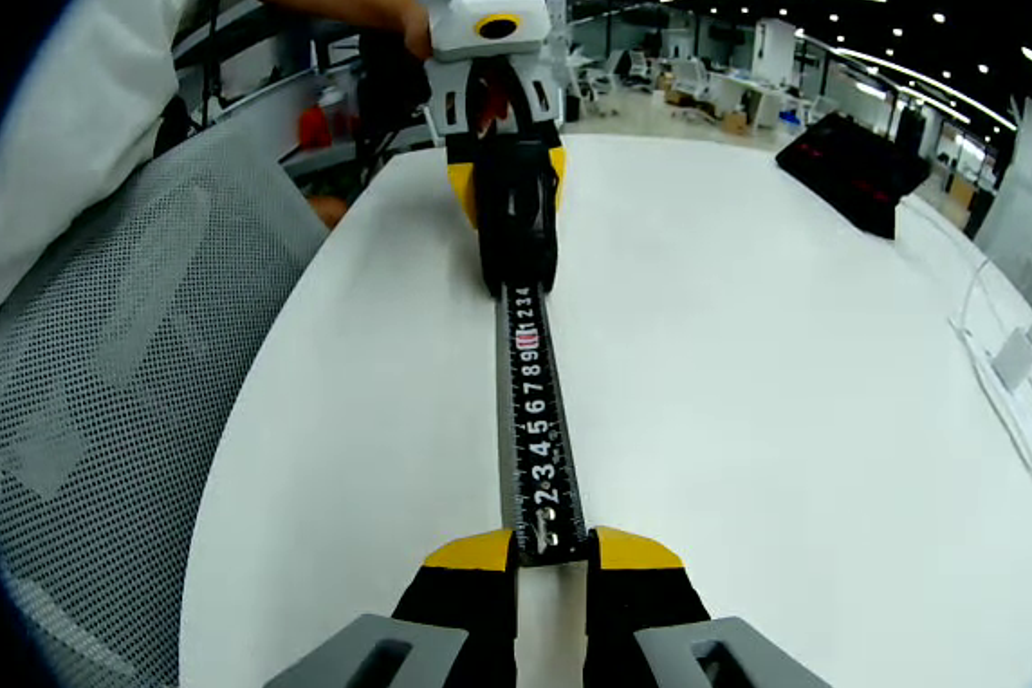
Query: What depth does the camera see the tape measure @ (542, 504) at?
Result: Approx. 12.1 cm.
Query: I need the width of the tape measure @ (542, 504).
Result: Approx. 2.5 cm.
